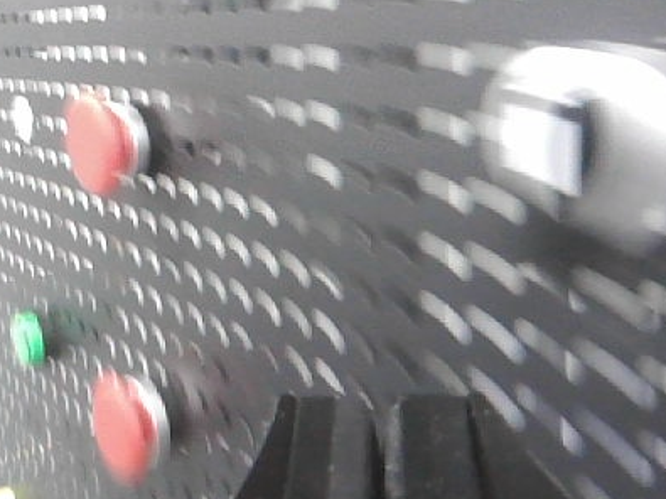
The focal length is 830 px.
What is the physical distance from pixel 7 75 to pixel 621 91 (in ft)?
1.161

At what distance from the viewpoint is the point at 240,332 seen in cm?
29.5

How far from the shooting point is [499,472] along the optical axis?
0.287ft

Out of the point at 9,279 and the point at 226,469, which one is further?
the point at 9,279

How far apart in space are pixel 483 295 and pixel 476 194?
0.027m

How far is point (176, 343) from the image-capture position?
0.332 m

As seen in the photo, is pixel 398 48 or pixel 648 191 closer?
pixel 648 191

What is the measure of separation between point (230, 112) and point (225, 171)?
2.1 centimetres

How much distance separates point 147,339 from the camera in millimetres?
351

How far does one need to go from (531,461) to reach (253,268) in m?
0.198

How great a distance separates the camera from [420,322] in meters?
0.226

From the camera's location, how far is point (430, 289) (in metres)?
0.221

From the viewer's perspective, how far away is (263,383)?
28.7cm

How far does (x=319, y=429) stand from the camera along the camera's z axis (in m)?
0.099

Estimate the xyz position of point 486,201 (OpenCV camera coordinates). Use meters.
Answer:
(0.036, -0.011, 0.195)

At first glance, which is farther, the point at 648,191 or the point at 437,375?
the point at 437,375

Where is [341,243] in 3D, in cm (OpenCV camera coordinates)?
(0.3, -0.2, 24.4)
